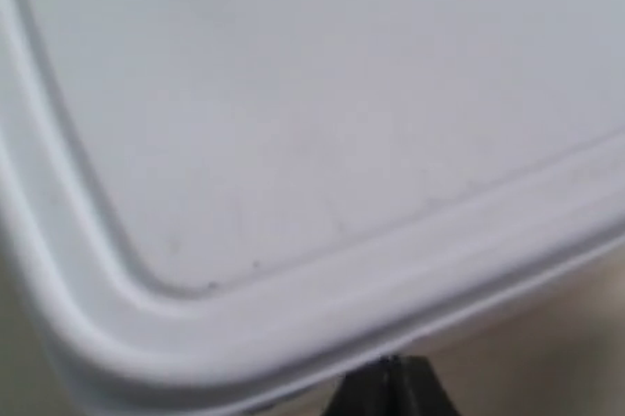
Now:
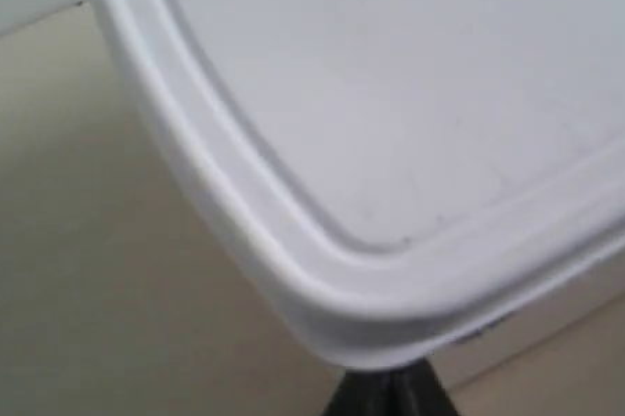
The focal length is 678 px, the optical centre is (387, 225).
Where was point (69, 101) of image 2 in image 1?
out of view
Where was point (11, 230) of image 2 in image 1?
out of view
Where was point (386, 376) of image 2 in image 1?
on the gripper
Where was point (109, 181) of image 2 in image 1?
out of view
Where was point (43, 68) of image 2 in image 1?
out of view
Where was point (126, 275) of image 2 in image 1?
out of view
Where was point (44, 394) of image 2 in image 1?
out of view
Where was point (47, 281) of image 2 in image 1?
out of view
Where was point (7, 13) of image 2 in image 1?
out of view
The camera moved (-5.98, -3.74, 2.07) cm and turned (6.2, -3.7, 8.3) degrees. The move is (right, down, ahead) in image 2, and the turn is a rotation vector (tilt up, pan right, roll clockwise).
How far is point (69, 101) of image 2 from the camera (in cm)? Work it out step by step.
Match in image 1: out of view, so can't triangulate
Depth ≈ 21.8 cm
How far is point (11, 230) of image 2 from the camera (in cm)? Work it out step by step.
Match in image 1: out of view, so can't triangulate
Depth ≈ 19.3 cm
